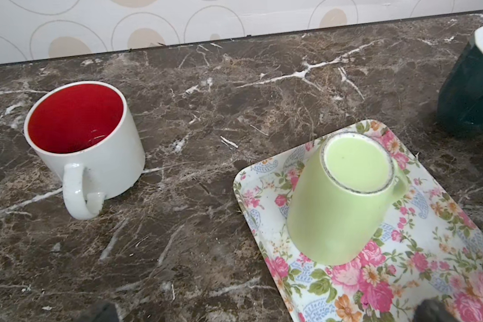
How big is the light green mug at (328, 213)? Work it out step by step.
Physical size ≈ 11.8 cm
Endpoints: (300, 250), (381, 146)
Apparent size = √((381 − 300)² + (250 − 146)²) = 132 px
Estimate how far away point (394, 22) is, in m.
0.56
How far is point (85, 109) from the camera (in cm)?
30.8
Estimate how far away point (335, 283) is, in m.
0.28
